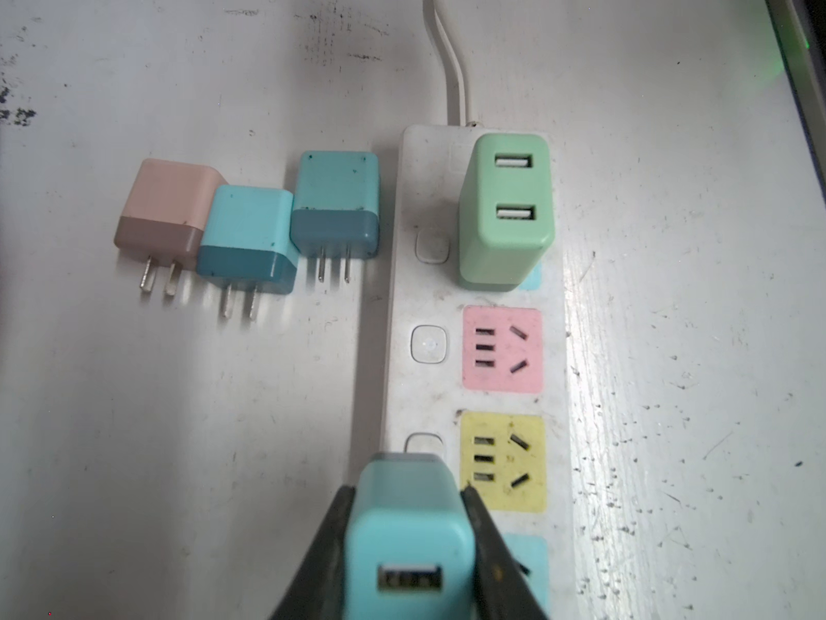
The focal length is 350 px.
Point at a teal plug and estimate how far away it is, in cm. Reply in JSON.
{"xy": [410, 547], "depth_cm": 6.7}
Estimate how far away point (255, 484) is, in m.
0.167
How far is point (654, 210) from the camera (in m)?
0.194
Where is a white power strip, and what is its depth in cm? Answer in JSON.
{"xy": [427, 399], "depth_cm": 14.5}
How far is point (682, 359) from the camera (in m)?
0.177
